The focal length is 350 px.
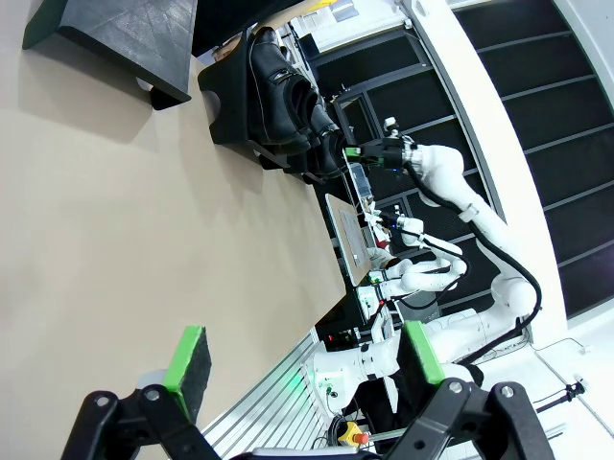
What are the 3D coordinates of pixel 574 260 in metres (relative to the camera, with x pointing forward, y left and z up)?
(3.711, -3.614, -0.338)

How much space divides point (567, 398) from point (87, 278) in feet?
2.88

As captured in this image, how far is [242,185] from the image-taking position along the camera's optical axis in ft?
2.11

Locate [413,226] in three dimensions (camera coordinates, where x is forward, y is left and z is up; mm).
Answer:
(2131, -673, 54)

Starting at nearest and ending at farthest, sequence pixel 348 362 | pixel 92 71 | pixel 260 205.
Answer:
pixel 92 71, pixel 260 205, pixel 348 362

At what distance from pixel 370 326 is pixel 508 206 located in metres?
3.01

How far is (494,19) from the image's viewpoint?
3.91 m

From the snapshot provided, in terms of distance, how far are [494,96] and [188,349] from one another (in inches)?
198.28

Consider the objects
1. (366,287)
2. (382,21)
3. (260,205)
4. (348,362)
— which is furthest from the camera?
(382,21)

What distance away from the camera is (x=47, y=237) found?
0.735ft

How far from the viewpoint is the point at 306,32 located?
4110 mm

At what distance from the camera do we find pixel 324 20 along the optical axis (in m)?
3.78

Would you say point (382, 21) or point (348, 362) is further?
point (382, 21)

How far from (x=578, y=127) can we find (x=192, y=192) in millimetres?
5226

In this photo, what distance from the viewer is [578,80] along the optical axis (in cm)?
353.0

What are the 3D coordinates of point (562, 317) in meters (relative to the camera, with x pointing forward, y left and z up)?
(3.738, -3.487, -1.124)

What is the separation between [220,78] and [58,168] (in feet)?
1.34

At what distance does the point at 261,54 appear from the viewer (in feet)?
1.91

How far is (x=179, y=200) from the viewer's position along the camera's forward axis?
432 mm

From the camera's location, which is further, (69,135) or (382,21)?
(382,21)

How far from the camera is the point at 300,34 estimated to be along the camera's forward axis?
13.755 ft

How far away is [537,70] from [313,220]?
15.660ft

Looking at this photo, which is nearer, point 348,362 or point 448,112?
point 348,362
